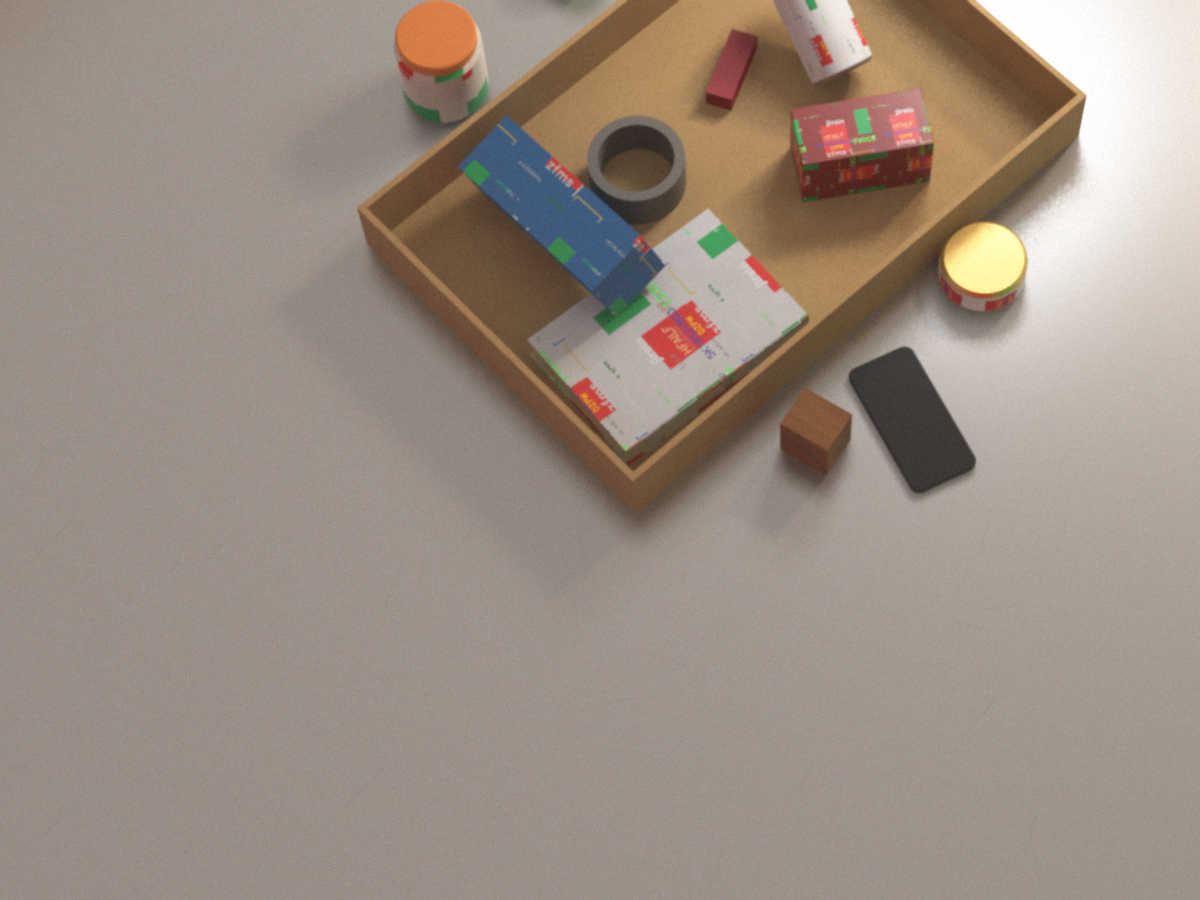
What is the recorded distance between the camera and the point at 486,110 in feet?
9.130

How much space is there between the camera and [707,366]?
2697mm

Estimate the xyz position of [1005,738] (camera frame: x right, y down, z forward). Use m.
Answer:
(0.369, 0.263, 2.566)

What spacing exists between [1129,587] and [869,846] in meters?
0.350

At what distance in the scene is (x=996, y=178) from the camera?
273.6 cm

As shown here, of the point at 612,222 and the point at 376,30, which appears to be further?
the point at 376,30

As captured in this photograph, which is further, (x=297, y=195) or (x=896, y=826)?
(x=297, y=195)

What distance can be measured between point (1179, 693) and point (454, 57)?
3.051 feet

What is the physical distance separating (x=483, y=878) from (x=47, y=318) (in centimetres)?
72.9

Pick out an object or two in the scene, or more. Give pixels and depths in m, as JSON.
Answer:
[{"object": "can", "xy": [982, 266], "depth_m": 2.726}, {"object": "phone", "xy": [912, 419], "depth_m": 2.693}]

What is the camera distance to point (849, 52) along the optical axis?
9.176 feet

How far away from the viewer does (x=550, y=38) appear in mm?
2901

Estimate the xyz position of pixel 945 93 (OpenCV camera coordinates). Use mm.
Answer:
(349, -360, 2845)

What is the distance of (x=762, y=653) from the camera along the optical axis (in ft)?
8.572

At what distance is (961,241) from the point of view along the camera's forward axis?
2739mm

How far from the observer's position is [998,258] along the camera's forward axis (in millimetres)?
2729

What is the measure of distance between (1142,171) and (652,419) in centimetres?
56.1
